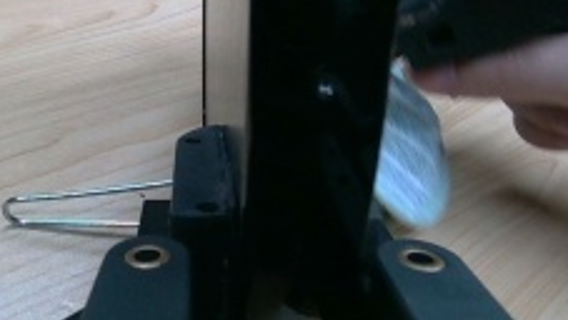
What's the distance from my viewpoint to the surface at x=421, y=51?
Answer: 7.9 in
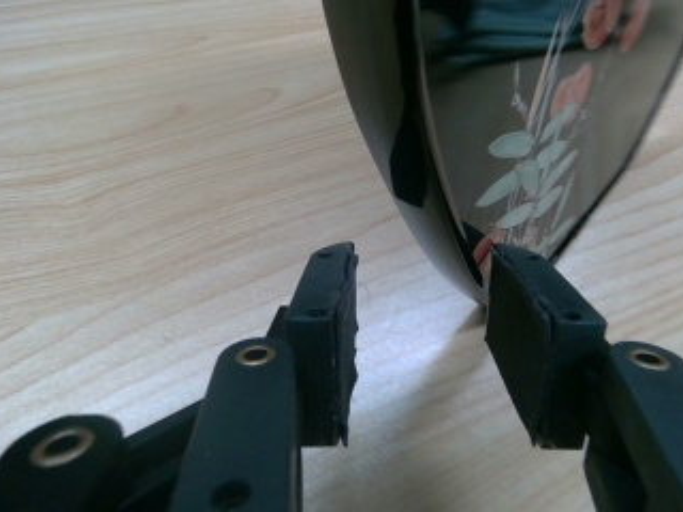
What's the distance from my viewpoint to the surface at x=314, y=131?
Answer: 7.9 in
